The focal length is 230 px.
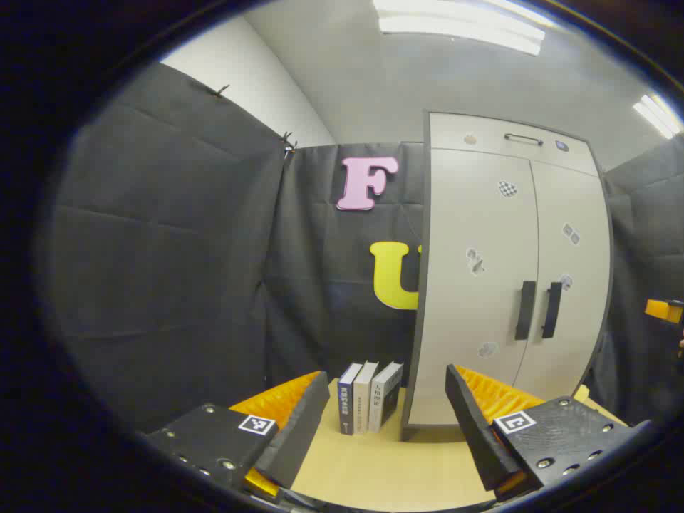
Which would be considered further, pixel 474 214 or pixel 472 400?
pixel 474 214

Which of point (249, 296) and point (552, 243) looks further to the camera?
point (249, 296)

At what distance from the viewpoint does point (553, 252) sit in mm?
325

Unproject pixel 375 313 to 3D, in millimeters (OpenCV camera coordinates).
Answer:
(136, 273, 918)

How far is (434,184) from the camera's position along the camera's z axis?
409 millimetres

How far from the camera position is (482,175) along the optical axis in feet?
1.260

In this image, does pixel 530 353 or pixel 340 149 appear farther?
pixel 340 149

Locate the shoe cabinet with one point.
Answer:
(500,285)

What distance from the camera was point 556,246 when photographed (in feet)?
1.062

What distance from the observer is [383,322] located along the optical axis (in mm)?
905

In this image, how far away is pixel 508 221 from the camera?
365mm

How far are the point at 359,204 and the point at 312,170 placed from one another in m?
0.325

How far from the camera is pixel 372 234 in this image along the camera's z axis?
0.959m

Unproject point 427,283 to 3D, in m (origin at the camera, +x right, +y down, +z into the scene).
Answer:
(0.157, 0.058, 0.398)

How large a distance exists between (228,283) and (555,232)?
1.077 meters

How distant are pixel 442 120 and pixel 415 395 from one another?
726mm

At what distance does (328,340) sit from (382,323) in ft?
0.862

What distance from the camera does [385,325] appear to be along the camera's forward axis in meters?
0.902

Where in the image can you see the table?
[386,470]
